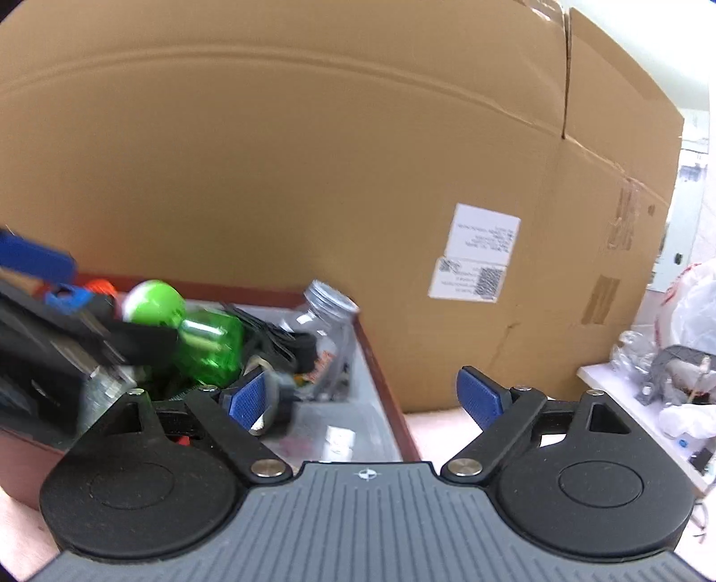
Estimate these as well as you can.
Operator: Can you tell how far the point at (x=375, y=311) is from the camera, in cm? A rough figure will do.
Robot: 25 cm
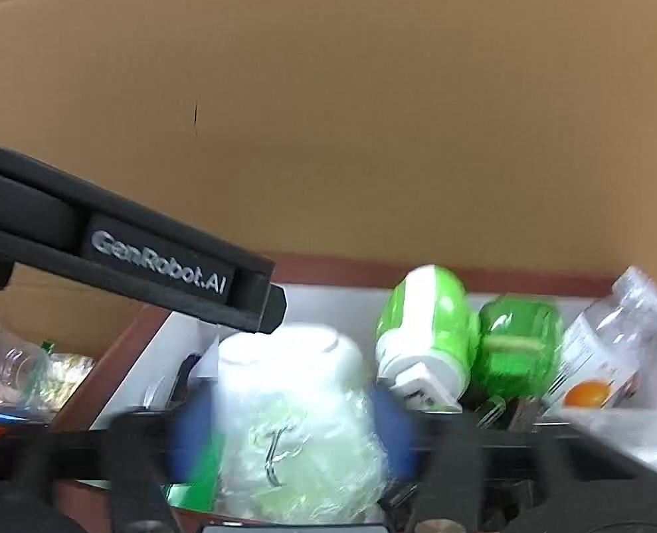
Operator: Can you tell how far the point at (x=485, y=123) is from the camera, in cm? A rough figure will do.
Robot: 24 cm
